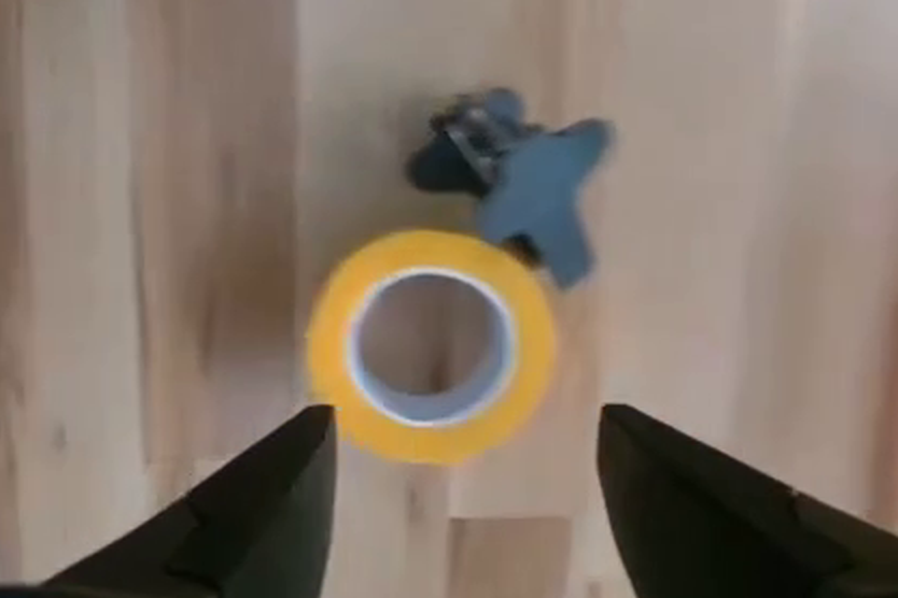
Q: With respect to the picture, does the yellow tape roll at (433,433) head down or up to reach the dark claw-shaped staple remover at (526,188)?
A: up
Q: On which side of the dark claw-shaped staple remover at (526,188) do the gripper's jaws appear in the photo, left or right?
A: left
